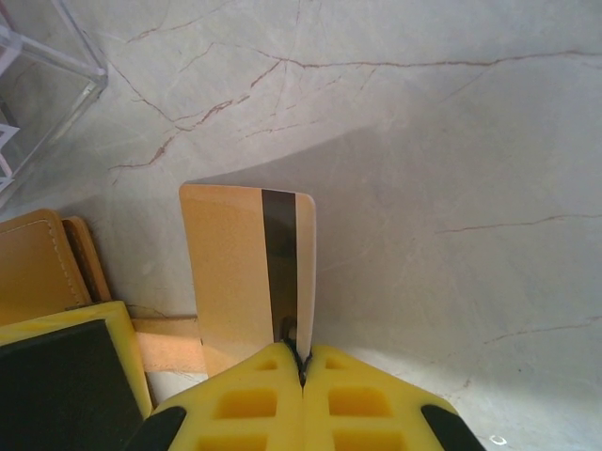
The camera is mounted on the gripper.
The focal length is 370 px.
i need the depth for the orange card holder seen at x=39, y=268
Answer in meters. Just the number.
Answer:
0.128
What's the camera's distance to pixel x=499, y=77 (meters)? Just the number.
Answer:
0.071
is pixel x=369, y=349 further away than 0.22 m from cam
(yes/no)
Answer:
No.
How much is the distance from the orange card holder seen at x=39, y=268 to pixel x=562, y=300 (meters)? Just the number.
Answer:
0.155
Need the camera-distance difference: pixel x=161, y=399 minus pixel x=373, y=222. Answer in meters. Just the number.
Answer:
0.055
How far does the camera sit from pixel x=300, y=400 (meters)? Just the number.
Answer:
0.065
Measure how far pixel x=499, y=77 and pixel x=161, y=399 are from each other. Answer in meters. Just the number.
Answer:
0.153
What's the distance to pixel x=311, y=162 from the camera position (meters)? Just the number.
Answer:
0.091
